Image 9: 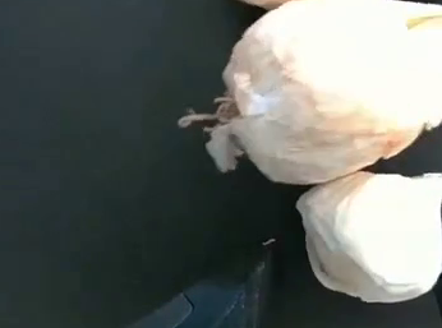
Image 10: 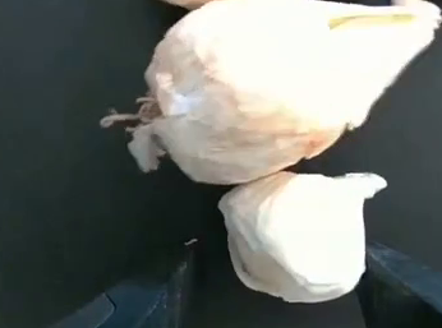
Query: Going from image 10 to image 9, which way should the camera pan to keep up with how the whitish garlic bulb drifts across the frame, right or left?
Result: Right
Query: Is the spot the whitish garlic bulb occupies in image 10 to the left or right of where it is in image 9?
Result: Left
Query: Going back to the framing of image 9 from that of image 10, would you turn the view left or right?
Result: Left
